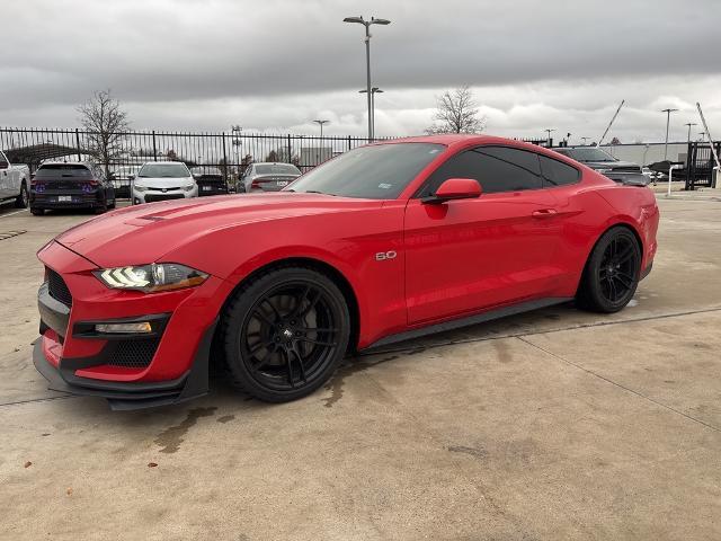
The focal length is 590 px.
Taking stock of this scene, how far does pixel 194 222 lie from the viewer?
296cm

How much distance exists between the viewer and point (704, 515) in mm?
2137

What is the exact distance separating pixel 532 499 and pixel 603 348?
78.4 inches

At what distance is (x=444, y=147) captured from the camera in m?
3.83

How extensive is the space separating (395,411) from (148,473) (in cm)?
121

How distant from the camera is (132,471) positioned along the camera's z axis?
248 centimetres

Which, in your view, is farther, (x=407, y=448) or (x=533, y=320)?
(x=533, y=320)

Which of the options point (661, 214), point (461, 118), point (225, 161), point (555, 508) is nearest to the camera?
point (555, 508)

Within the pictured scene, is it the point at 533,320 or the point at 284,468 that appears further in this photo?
the point at 533,320

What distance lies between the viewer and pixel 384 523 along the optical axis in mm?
2109

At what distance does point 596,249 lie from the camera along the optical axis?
14.6 ft

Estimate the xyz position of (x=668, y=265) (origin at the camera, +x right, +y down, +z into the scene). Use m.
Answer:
(3.65, -0.06, 6.94)

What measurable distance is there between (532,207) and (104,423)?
294 centimetres

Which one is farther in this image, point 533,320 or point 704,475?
point 533,320

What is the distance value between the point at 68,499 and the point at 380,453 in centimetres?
126

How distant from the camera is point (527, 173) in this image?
421 centimetres

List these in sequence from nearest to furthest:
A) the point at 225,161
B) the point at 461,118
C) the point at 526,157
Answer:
the point at 526,157 → the point at 225,161 → the point at 461,118

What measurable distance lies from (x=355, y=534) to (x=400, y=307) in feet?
5.13

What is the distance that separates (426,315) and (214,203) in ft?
4.68

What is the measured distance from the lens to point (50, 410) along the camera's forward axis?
10.1 feet

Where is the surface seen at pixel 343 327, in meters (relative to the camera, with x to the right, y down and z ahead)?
(-0.10, 0.31, 3.20)

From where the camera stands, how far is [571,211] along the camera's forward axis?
13.9ft

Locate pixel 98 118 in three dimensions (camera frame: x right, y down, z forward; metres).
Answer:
(-13.98, -8.09, 31.25)
